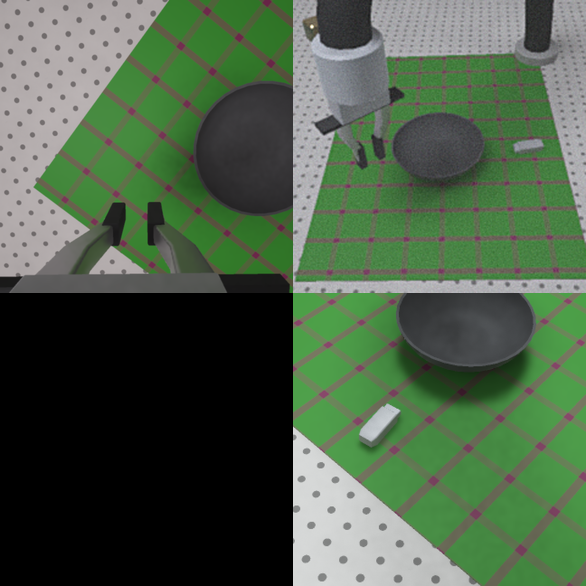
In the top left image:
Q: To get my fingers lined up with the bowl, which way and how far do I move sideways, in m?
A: My estimate is 0.136m right.
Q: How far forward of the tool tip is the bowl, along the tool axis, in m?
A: The bowl is 0.107m ahead.
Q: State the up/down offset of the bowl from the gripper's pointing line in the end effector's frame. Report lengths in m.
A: Moving 0.036m up aligns it.
